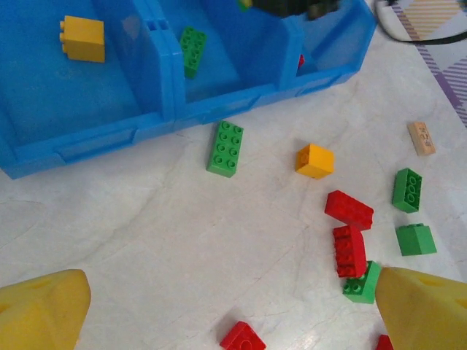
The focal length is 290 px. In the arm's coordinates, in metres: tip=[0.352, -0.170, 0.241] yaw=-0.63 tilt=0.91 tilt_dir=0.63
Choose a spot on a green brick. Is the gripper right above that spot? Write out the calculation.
Green brick: pixel (226, 147)
Where the gripper would land: (149, 291)
Error right in the image ≈ 0.073 m
Error up in the image ≈ 0.161 m
Image right, in the arm's axes = (cos(yaw), sin(yaw)) = (cos(-0.63), sin(-0.63)) = (0.808, -0.589)
Image up, in the arm's axes = (-sin(yaw), cos(yaw)) = (0.589, 0.808)
Move = error right * image right + error up * image up = 0.073 * (0.808, -0.589) + 0.161 * (0.589, 0.808) = (0.154, 0.087) m
Goal = tip + move = (0.352, -0.170) + (0.154, 0.087) = (0.506, -0.083) m
Distance to move = sqrt(0.154^2 + 0.087^2) = 0.177 m
Lined up (within 0.02 m)? 0.177 >= 0.02, so no
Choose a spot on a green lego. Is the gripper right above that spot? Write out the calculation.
Green lego: pixel (407, 184)
Where the gripper would land: (149, 291)
Error right in the image ≈ 0.376 m
Error up in the image ≈ 0.153 m
Image right, in the arm's axes = (cos(yaw), sin(yaw)) = (cos(-0.63), sin(-0.63)) = (0.808, -0.589)
Image up, in the arm's axes = (-sin(yaw), cos(yaw)) = (0.589, 0.808)
Move = error right * image right + error up * image up = 0.376 * (0.808, -0.589) + 0.153 * (0.589, 0.808) = (0.394, -0.098) m
Goal = tip + move = (0.352, -0.170) + (0.394, -0.098) = (0.746, -0.268) m
Distance to move = sqrt(0.394^2 + (-0.098)^2) = 0.406 m
Lined up (within 0.02 m)? 0.406 >= 0.02, so no
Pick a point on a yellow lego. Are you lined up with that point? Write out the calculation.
Yellow lego: pixel (82, 36)
Where the gripper would land: (149, 291)
Error right in the image ≈ -0.101 m
Error up in the image ≈ 0.256 m
Image right, in the arm's axes = (cos(yaw), sin(yaw)) = (cos(-0.63), sin(-0.63)) = (0.808, -0.589)
Image up, in the arm's axes = (-sin(yaw), cos(yaw)) = (0.589, 0.808)
Move = error right * image right + error up * image up = -0.101 * (0.808, -0.589) + 0.256 * (0.589, 0.808) = (0.069, 0.266) m
Goal = tip + move = (0.352, -0.170) + (0.069, 0.266) = (0.421, 0.096) m
Distance to move = sqrt(0.069^2 + 0.266^2) = 0.275 m
Lined up (within 0.02 m)? 0.275 >= 0.02, so no
